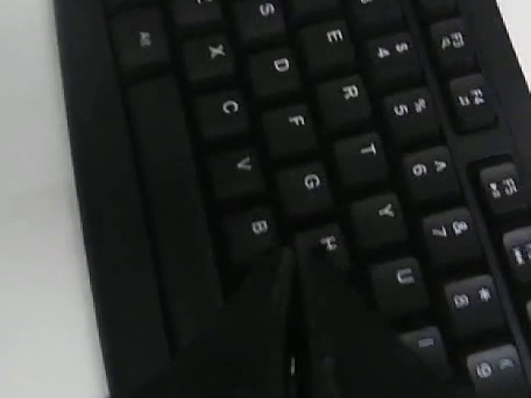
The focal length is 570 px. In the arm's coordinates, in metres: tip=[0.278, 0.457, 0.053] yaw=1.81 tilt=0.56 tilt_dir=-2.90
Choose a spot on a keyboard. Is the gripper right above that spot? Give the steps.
Keyboard: at (292, 72)
Spot straight below the gripper: (290, 306)
Error right in the image ≈ 0.000 m
Error up in the image ≈ 0.071 m
Image right, in the arm's axes = (cos(yaw), sin(yaw)) = (cos(1.81), sin(1.81)) = (-0.237, 0.972)
Image up, in the arm's axes = (-sin(yaw), cos(yaw)) = (-0.972, -0.237)
Move = error right × image right + error up × image up = 0.000 × (-0.237, 0.972) + 0.071 × (-0.972, -0.237) = (-0.069, -0.017) m
Goal = tip + move = (0.278, 0.457) + (-0.069, -0.017) = (0.209, 0.440) m
Length of the move = √((-0.069)² + (-0.017)²) = 0.071 m
Lined up (within 0.02 m)? 0.071 ≥ 0.02, so no
